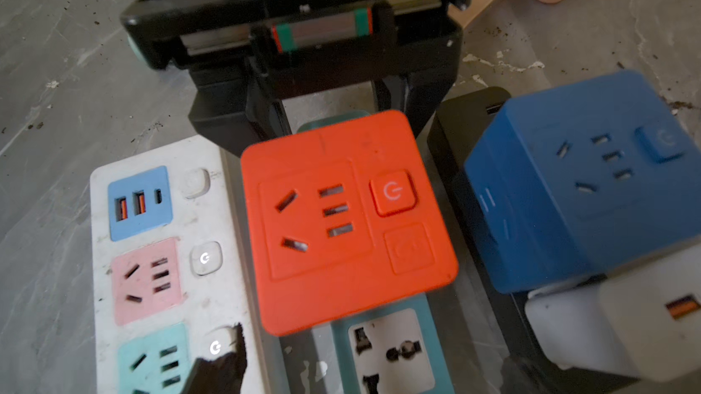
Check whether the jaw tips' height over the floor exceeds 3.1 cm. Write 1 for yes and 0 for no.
1
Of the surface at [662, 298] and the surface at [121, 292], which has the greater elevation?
the surface at [662, 298]
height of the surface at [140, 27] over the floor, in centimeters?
12.0 cm
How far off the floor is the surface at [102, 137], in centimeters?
0.0 cm
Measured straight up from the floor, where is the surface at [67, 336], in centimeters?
0.0 cm
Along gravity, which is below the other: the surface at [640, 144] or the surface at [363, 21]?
the surface at [640, 144]
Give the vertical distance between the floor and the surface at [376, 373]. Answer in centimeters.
3.2 cm
